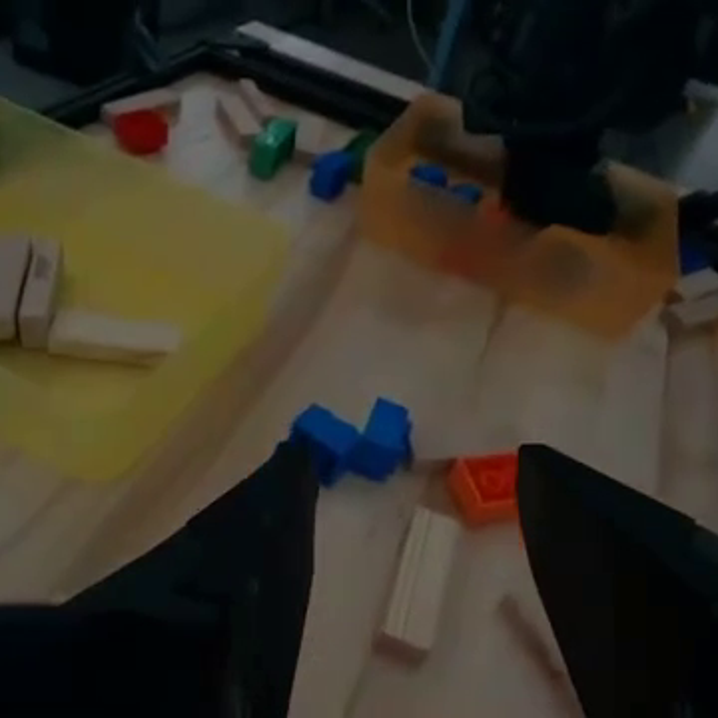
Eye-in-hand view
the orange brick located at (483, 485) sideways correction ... right by 55 millimeters
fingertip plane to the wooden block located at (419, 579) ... 160 millimeters
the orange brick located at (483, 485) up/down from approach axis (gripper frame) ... down by 127 millimeters
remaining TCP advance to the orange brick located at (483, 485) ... 212 millimeters
